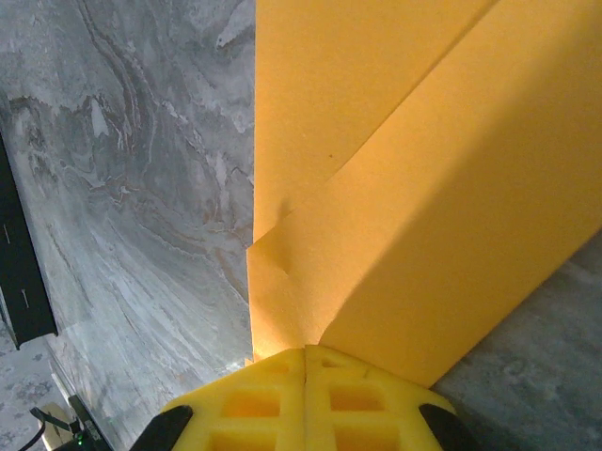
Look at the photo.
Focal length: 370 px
Operator: Where along the depth axis is point column 298, row 149, counting from the camera? No need to be exact.
Robot: 8 cm
Operator: How far into the scene is the small crumple at column 268, row 249, counting from the camera? No need to be exact.
Robot: 9 cm
Operator: Say which is more distant from the camera: point column 232, row 197 or point column 439, row 175.
Robot: Point column 232, row 197
Operator: Find out if point column 129, row 19 is farther than 6.2 cm from the camera
Robot: Yes
Operator: Depth reading at point column 63, row 337? No need to be exact.
Robot: 44 cm
Operator: Estimate the camera's range to point column 266, row 193. No need to be exact.
Robot: 9 cm
Operator: how about point column 241, row 307, is it farther than 6 cm from the camera
Robot: Yes
